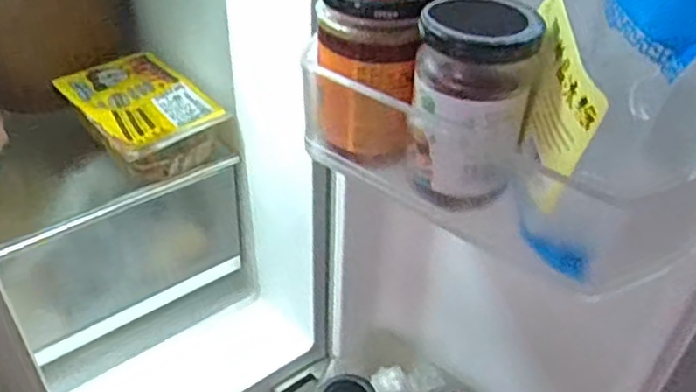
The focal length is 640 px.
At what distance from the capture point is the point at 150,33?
0.779 meters

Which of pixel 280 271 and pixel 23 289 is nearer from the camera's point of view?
pixel 23 289

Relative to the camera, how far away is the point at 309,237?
706mm

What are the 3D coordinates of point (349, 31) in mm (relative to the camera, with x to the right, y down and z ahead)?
(1, -85, 326)

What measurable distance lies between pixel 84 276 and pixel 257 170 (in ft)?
0.767

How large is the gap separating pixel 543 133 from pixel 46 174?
689 mm

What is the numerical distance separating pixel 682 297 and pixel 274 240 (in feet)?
1.569

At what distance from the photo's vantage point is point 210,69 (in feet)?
2.272

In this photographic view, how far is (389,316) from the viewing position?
2.095ft

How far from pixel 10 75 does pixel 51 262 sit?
222 mm

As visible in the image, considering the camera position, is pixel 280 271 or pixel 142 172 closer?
pixel 142 172

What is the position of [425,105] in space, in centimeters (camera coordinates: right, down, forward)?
(3.9, -4.5, 31.6)

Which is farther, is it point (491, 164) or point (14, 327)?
point (14, 327)

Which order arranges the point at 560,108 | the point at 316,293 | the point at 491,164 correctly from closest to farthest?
1. the point at 560,108
2. the point at 491,164
3. the point at 316,293

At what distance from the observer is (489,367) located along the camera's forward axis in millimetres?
595

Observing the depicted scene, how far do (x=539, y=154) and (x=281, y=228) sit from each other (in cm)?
46.5

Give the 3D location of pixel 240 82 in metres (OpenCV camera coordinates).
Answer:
(-0.111, -0.116, 0.652)

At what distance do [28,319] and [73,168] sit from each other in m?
0.183

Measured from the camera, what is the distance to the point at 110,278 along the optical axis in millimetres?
746

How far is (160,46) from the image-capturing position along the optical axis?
30.13 inches

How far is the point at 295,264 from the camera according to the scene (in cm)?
75.6

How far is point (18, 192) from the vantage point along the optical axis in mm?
801

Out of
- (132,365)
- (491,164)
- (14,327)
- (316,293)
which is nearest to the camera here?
(491,164)
